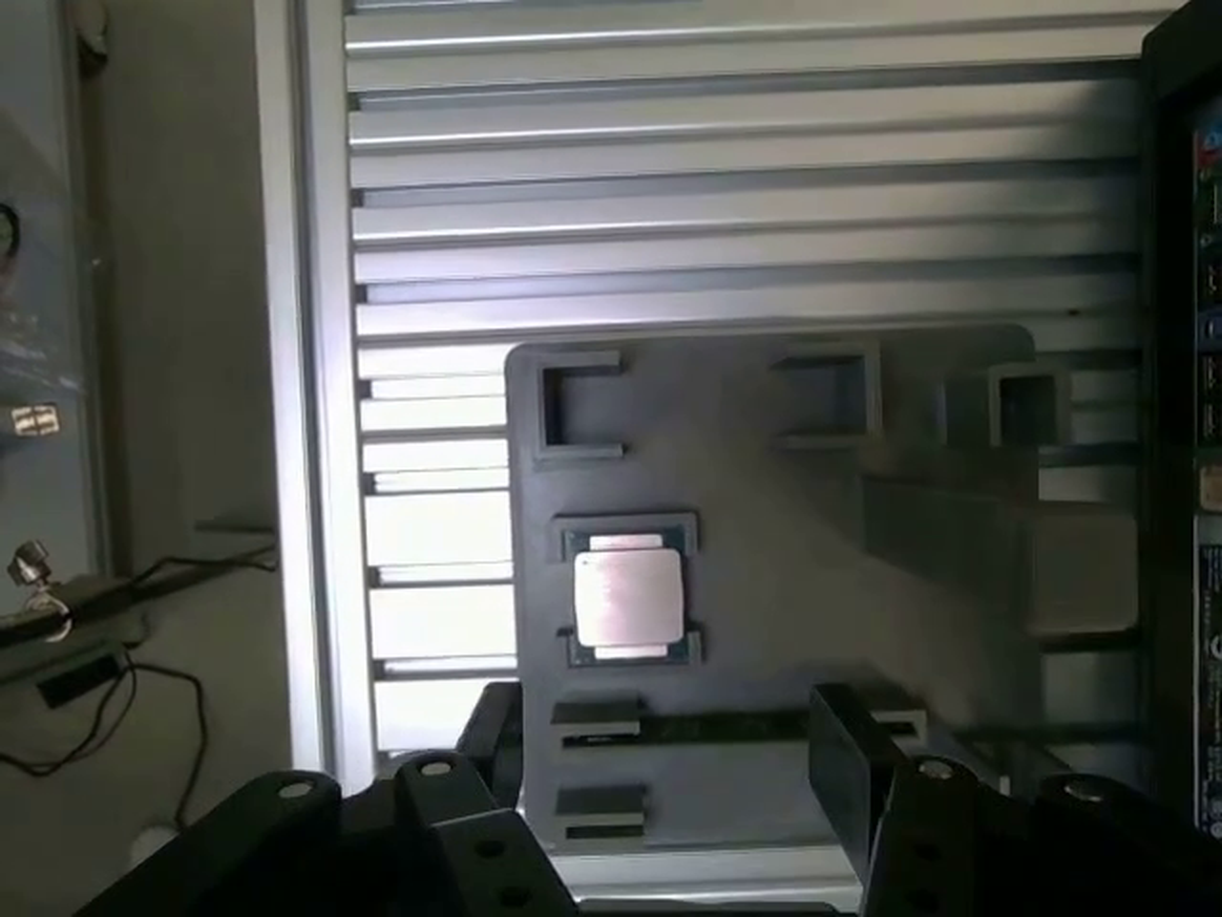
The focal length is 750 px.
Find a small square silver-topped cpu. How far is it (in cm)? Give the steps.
Pixel: (625, 591)
Edge pixels: (575, 600), (682, 597)
Apparent size = √((682 − 575)² + (600 − 597)²) = 107 px
Actual size ≈ 4.1 cm
Depth = focal length × actual size ÷ apparent size = 750 × 4.1 ÷ 107 = 28.7 cm
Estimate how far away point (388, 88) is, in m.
0.308
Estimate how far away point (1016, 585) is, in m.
0.170
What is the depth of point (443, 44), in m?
0.307
